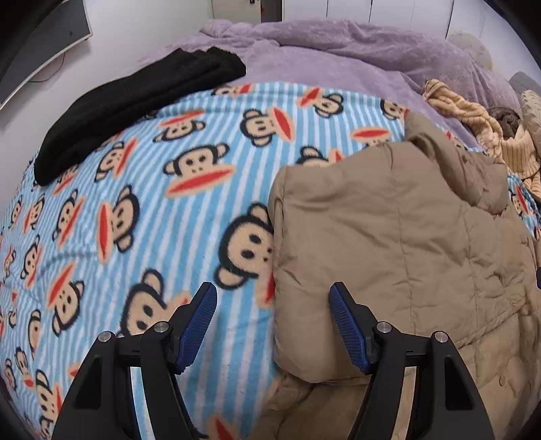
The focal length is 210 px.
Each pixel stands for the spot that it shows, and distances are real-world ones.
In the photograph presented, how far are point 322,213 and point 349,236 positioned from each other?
0.088 ft

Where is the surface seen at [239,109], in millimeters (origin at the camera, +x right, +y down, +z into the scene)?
(-48, -179, 265)

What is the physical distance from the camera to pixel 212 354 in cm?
13.2

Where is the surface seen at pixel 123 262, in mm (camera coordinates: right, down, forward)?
(-141, 29, 160)

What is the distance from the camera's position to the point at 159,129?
0.832 feet

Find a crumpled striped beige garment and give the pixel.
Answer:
(473, 128)

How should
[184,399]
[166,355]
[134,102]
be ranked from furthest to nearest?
[134,102], [184,399], [166,355]

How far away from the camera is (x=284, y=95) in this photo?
0.275 m

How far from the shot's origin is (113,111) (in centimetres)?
23.4

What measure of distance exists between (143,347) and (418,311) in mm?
163

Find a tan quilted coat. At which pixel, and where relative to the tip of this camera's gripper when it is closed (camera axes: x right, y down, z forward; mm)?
[399, 243], offset (96, -26, 6)

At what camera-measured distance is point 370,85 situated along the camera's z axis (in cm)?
34.2

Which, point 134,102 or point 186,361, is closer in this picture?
point 186,361

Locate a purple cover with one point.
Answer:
(322, 50)

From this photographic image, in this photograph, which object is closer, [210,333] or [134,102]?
[210,333]

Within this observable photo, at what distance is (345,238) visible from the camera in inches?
5.74

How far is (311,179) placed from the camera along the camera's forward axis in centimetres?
16.7

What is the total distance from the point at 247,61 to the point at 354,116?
343 millimetres

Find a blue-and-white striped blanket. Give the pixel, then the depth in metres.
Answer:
(141,189), 0.193 metres

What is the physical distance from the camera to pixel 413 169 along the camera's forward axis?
0.178m

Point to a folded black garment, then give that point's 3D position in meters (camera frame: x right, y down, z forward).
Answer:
[134,107], at (-0.236, -0.212, 0.252)

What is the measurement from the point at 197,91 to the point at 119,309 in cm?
35.5
